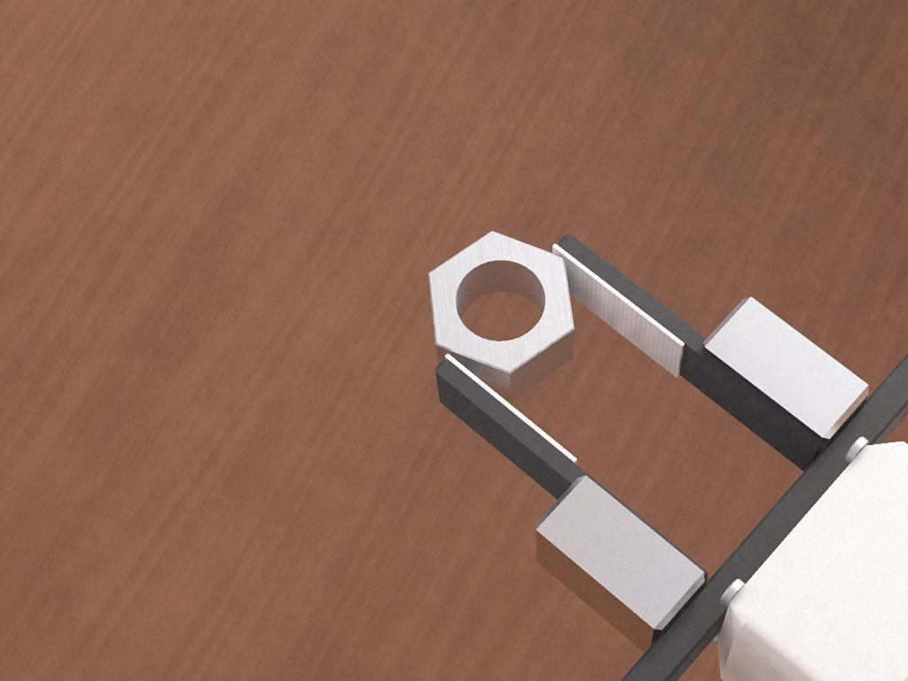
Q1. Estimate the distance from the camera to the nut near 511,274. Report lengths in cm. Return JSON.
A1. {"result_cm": 34.3}

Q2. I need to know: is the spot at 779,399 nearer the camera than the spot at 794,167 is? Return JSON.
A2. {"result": true}

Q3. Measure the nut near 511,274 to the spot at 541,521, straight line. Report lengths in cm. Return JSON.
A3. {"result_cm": 5.3}

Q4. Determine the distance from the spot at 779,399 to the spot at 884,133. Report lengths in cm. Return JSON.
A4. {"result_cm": 90.9}

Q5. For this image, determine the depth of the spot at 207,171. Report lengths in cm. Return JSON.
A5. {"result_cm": 119.1}

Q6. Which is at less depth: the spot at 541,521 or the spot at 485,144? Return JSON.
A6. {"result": "spot at 541,521"}

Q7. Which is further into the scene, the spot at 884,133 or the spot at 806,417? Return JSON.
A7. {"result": "spot at 884,133"}

